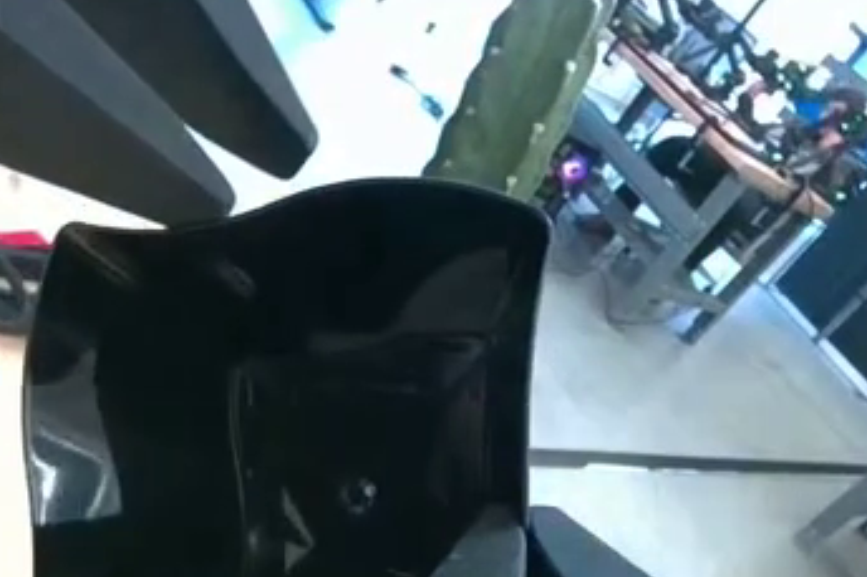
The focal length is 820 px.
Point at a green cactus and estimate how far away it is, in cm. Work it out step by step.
Position in the image: (530, 74)
Endpoints: (485, 53), (578, 97)
Span in the image = √((578 − 485)² + (97 − 53)²) = 103 px
Actual span ≈ 5.3 cm
Depth = focal length × actual span ÷ span in the image = 820 × 5.3 ÷ 103 = 42.2 cm
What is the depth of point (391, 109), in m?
3.879
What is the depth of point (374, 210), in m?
0.121
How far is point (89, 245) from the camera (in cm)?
13.3
